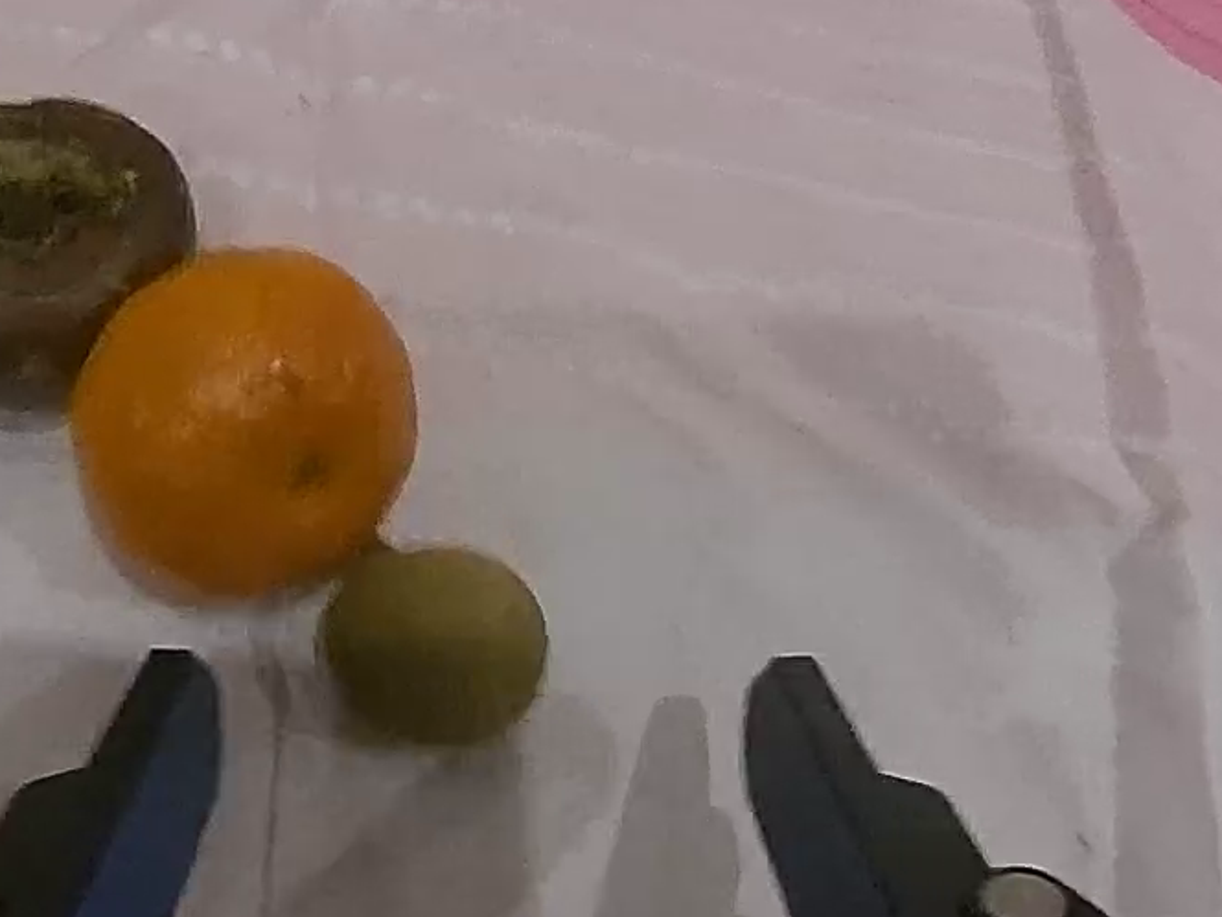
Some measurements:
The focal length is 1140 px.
Side to side, the width of the small brown round fruit at <437, 632> is about 1.0 in.
Edge to edge, the small orange at <243, 400> spans 1.4 in.
Going straight from the dark fruit at <8, 225> to the small orange at <243, 400> covers 1.5 in.
Relative to the camera, the small brown round fruit at <437, 632> sits at a depth of 4.6 in.
